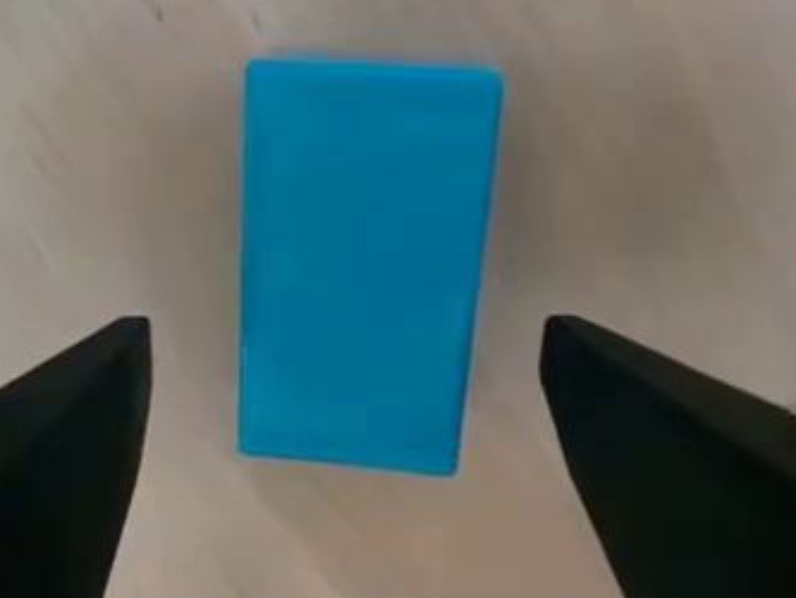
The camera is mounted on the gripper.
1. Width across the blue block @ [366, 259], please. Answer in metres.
0.033 m
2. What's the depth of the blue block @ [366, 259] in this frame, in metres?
0.106 m
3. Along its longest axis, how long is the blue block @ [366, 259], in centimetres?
5.8 cm
